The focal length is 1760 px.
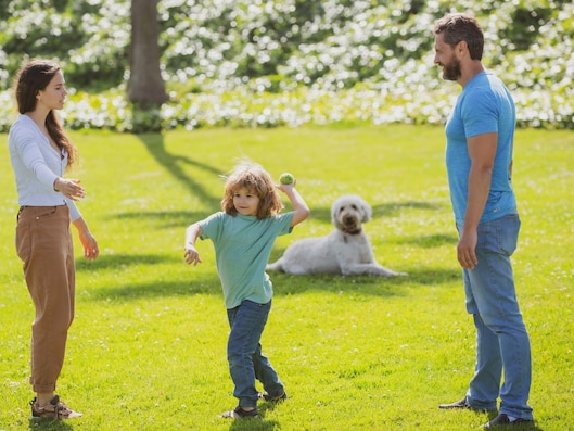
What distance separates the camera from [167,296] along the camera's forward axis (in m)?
16.8

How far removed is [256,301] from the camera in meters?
10.5

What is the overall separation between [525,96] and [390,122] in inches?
123

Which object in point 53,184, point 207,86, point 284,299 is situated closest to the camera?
point 53,184

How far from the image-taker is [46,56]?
49972 millimetres

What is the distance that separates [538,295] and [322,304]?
1935 mm

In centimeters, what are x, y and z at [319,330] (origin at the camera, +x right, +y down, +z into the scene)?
(27, 94, 1435)

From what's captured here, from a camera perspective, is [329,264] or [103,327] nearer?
[103,327]

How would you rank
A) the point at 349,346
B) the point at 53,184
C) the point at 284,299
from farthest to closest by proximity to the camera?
the point at 284,299
the point at 349,346
the point at 53,184

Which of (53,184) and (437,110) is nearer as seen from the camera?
(53,184)

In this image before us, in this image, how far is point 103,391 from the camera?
38.9 ft

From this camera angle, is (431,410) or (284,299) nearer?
(431,410)

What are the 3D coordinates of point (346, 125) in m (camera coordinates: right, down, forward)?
(1.26, -1.91, 37.36)

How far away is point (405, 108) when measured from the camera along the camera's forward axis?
37.3 metres

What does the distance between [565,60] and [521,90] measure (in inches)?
58.6

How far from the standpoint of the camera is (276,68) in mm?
45281

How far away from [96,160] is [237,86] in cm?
1136

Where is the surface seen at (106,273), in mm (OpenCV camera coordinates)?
(-1928, 616, 18843)

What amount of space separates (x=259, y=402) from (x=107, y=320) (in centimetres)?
437

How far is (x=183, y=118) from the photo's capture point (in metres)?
39.3

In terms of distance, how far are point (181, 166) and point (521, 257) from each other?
13624 millimetres

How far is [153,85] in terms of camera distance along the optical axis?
40662mm

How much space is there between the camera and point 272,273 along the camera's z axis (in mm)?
18531
